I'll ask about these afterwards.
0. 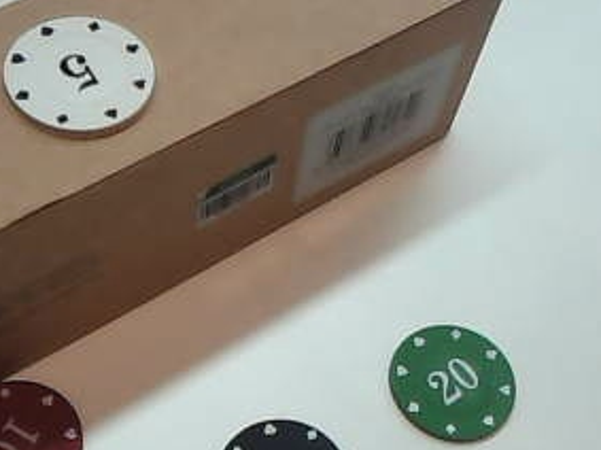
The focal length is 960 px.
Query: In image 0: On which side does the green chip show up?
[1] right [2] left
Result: 1
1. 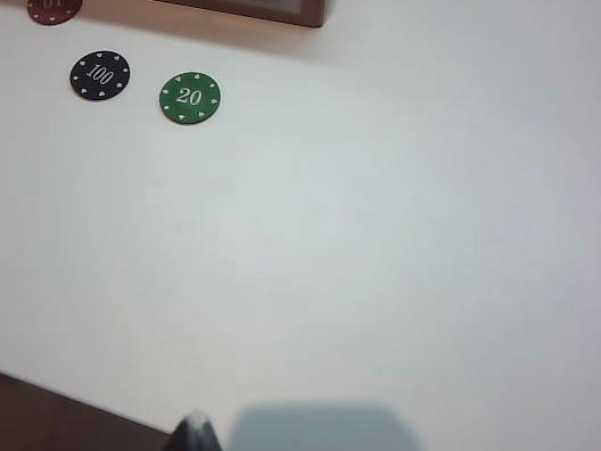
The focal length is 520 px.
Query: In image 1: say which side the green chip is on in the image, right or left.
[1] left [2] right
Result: 1
